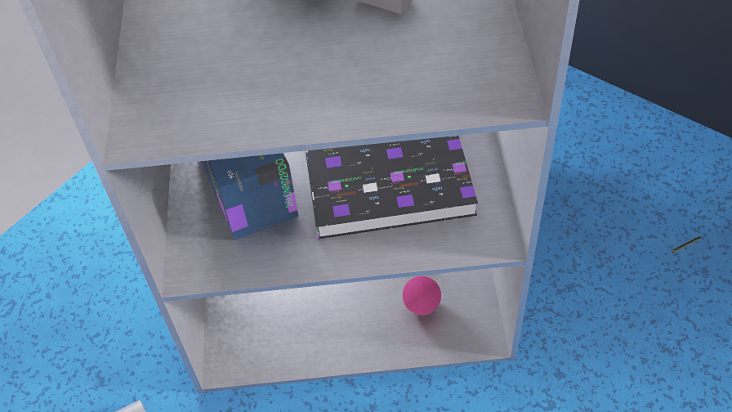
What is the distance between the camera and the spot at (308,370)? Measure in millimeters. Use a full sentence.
The camera sees the spot at (308,370) at a depth of 939mm.
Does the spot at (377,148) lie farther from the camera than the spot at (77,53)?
yes
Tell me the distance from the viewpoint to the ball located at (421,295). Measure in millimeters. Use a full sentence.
From the viewpoint of this photo, the ball located at (421,295) is 943mm away.
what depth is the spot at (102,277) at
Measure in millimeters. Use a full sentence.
The range from the camera to the spot at (102,277) is 1035mm.
